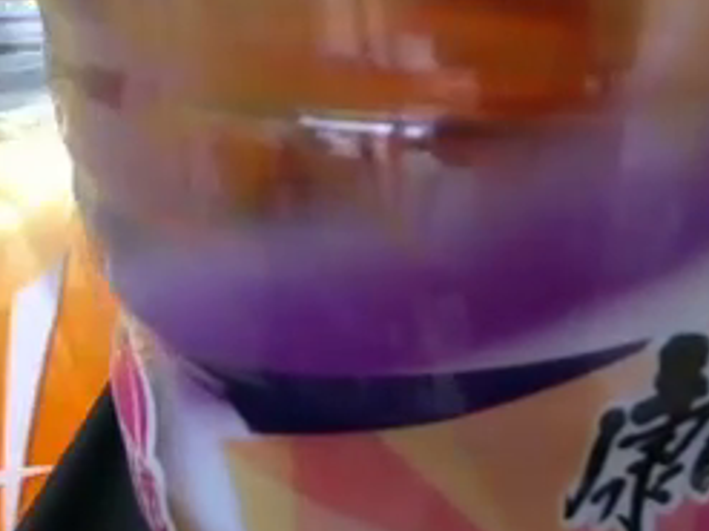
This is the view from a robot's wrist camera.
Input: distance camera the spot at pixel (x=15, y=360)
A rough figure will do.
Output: ~12 centimetres
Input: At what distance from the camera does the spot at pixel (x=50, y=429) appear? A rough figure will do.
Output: ~13 centimetres
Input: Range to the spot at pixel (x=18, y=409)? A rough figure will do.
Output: ~13 centimetres
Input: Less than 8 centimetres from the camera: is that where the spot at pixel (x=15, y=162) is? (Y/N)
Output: N
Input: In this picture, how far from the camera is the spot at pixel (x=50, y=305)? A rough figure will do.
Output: ~12 centimetres
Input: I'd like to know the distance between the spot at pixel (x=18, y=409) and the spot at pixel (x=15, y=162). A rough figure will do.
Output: ~3 centimetres
